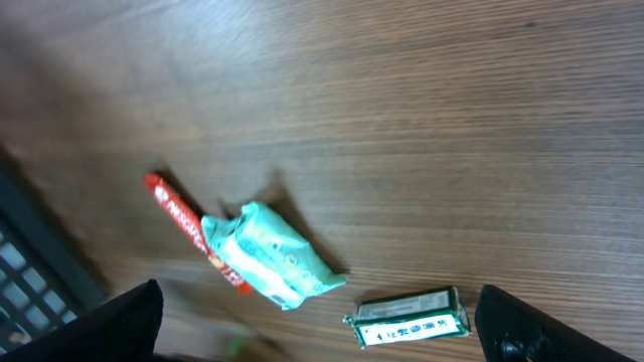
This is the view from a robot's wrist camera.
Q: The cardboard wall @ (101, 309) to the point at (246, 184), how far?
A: No cardboard wall in view, so I can't say.
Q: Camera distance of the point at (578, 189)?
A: The camera is 8.2 in from the point at (578, 189).
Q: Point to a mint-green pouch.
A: (267, 253)
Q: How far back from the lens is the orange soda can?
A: I don't see any orange soda can in this image.
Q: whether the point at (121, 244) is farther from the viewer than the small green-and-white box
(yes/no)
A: yes
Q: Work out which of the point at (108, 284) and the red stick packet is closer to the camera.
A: Looks like the red stick packet.
